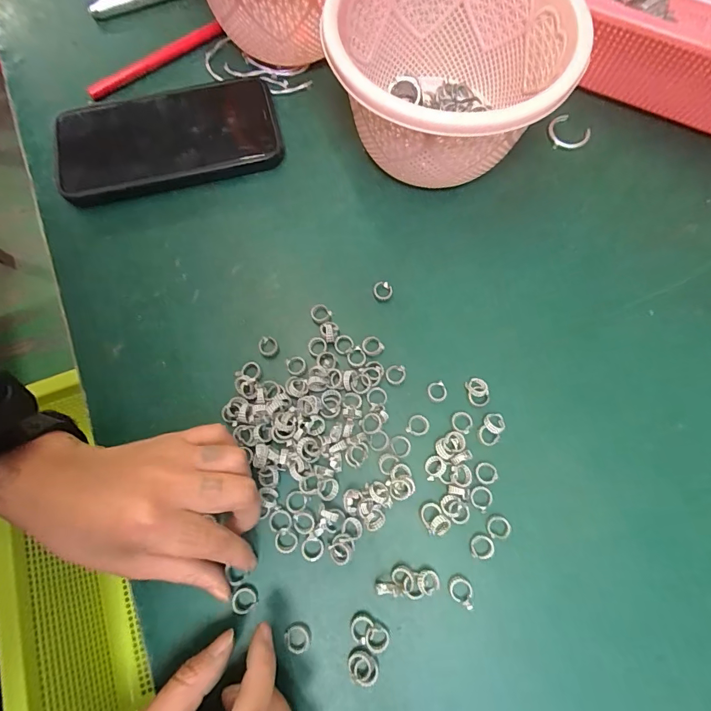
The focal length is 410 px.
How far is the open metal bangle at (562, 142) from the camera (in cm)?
31.7
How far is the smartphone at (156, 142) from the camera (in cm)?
30.4
